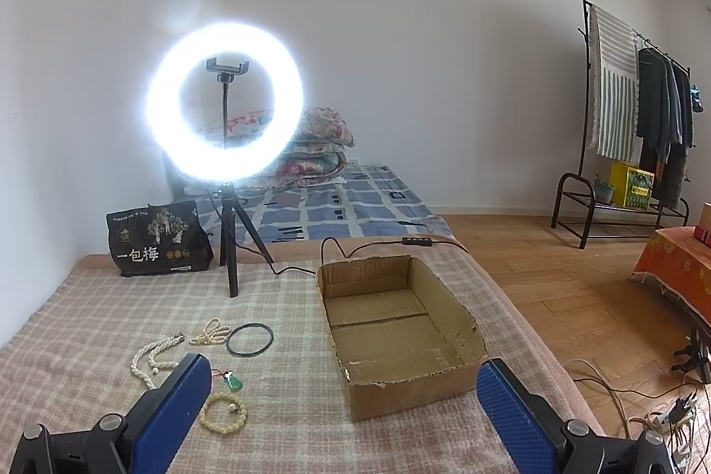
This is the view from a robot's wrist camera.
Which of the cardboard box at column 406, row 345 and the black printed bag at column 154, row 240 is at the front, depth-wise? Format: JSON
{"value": "cardboard box"}
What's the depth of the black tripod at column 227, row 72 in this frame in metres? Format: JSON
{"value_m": 0.428}
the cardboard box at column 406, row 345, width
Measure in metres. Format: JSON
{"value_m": 0.189}
